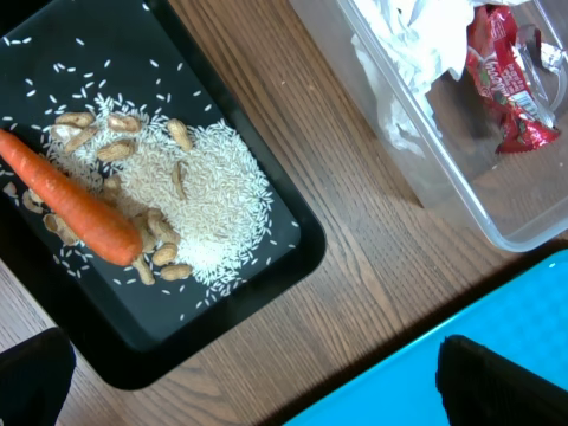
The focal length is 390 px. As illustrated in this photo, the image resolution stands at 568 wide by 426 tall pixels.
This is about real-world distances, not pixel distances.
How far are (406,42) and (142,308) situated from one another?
0.897ft

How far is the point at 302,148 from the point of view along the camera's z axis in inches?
11.78

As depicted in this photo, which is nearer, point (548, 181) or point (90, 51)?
point (90, 51)

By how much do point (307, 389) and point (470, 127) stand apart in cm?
25.4

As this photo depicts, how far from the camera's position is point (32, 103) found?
265mm

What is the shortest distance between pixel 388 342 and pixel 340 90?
0.21 metres

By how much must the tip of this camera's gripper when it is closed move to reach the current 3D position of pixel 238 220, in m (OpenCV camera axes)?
(-0.028, -0.028, 0.199)

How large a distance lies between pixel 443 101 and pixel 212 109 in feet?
0.59

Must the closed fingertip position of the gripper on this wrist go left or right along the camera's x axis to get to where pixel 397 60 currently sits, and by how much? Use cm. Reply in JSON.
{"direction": "right", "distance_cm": 8.2}

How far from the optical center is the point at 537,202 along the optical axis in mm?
262

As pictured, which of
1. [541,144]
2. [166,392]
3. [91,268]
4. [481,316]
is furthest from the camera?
[481,316]

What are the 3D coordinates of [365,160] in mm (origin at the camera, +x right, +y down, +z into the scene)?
(63, -41, 307)

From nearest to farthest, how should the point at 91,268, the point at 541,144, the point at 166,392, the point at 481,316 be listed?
1. the point at 541,144
2. the point at 91,268
3. the point at 166,392
4. the point at 481,316

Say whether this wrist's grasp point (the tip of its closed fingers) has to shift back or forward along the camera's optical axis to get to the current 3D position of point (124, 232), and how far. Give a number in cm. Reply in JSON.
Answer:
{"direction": "forward", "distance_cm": 16.4}

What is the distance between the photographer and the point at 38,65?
263 mm

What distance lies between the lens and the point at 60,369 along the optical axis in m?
0.09

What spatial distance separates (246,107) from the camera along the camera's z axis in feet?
0.95

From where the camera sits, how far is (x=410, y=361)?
0.33 meters

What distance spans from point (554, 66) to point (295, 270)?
0.26m

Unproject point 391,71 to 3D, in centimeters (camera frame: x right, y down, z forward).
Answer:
(5.6, -7.5, 20.8)

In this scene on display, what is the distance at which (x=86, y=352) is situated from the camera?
26.1 centimetres

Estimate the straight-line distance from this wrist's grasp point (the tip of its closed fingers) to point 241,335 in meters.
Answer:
0.23

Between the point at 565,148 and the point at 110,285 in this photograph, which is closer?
the point at 110,285

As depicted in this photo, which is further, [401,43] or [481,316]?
[481,316]

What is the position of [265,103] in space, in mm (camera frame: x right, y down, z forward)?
(-15, -83, 291)

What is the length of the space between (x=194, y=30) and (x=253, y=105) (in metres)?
0.07

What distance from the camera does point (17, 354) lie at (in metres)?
0.07
